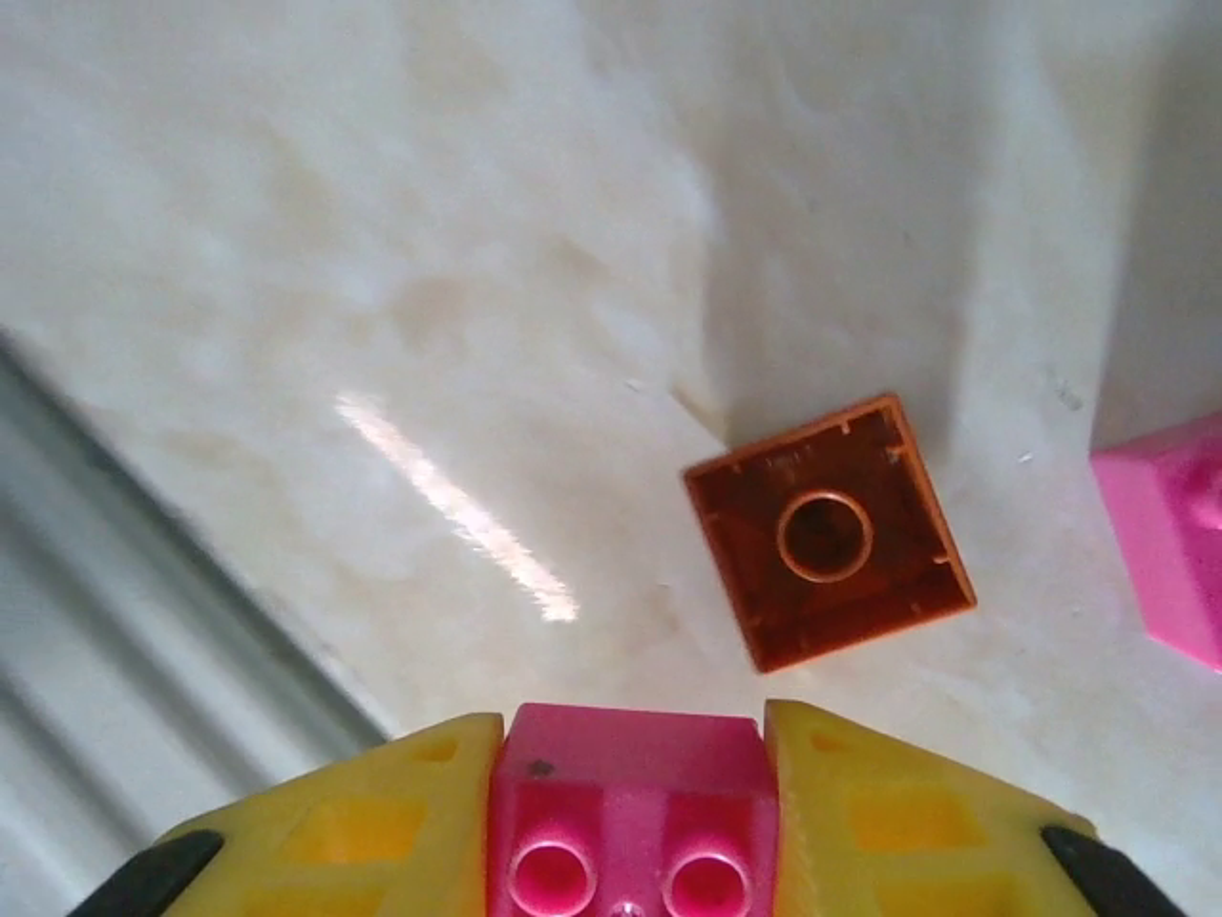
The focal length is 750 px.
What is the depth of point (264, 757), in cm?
15.1
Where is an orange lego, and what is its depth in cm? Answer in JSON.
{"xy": [829, 533], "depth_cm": 11.0}
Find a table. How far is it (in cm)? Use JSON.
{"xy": [285, 285], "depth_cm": 14.5}
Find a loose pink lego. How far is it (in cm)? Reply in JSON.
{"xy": [1171, 553], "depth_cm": 10.2}
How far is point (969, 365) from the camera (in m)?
0.122
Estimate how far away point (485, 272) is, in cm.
13.7
